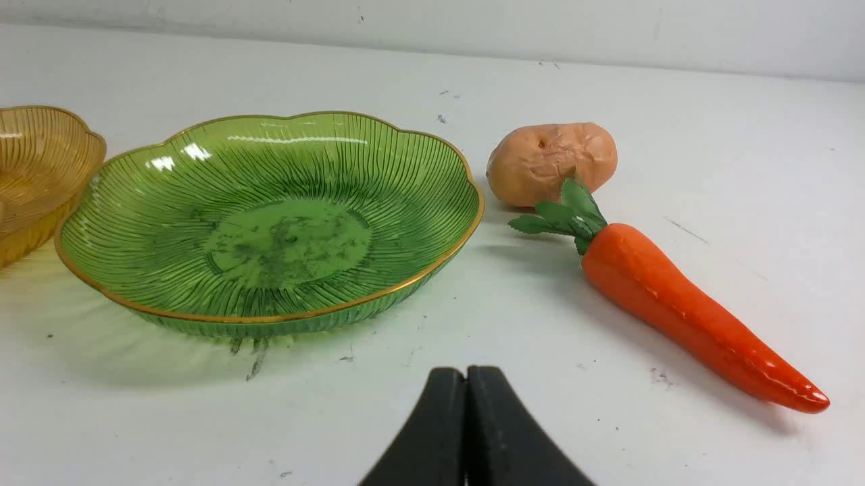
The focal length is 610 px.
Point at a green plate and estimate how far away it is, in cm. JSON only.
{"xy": [259, 228], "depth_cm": 41.8}
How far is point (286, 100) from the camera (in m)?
0.607
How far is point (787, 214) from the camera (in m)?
0.457
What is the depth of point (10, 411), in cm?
28.8
